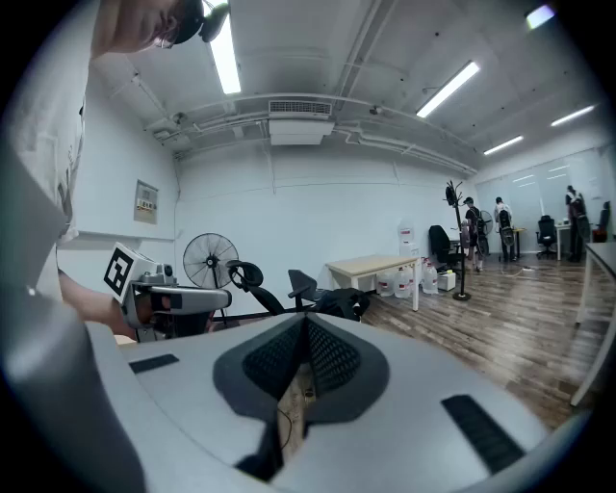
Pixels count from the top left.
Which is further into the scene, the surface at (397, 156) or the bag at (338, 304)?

surface at (397, 156)

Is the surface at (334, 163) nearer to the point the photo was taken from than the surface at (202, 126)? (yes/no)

no

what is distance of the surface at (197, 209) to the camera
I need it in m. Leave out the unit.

2.10

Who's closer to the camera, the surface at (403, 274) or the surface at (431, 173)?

surface at (403, 274)

